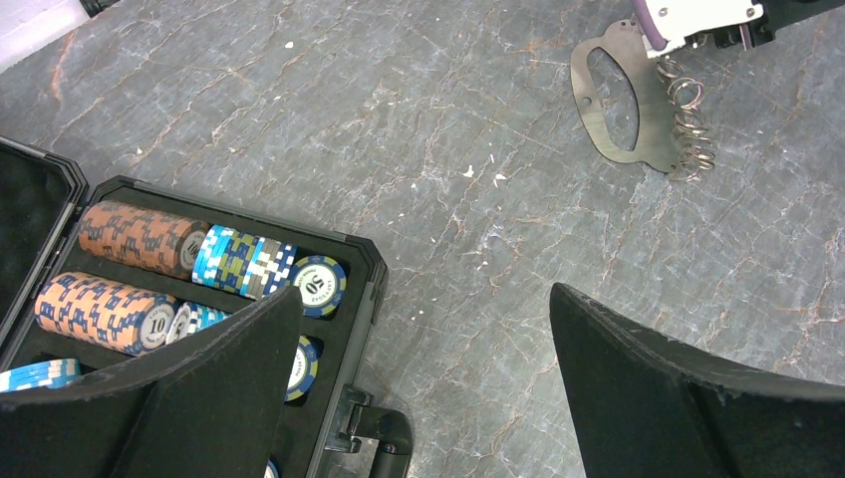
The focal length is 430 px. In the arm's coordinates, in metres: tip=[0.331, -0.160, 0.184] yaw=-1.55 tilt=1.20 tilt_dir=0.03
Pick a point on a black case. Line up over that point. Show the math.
Black case: at (48, 198)
Where the gripper would land: (436, 339)
Error right in the image ≈ -0.265 m
Error up in the image ≈ 0.093 m
Image right, in the arm's axes = (cos(yaw), sin(yaw)) = (cos(-1.55), sin(-1.55)) = (0.021, -1.000)
Image up, in the arm's axes = (-sin(yaw), cos(yaw)) = (1.000, 0.021)
Move = error right · image right + error up · image up = -0.265 · (0.021, -1.000) + 0.093 · (1.000, 0.021) = (0.087, 0.267) m
Goal = tip + move = (0.331, -0.160) + (0.087, 0.267) = (0.418, 0.107) m
Distance to move = √(0.087² + 0.267²) = 0.281 m
Lined up to begin with (within 0.02 m)? 0.281 ≥ 0.02, so no
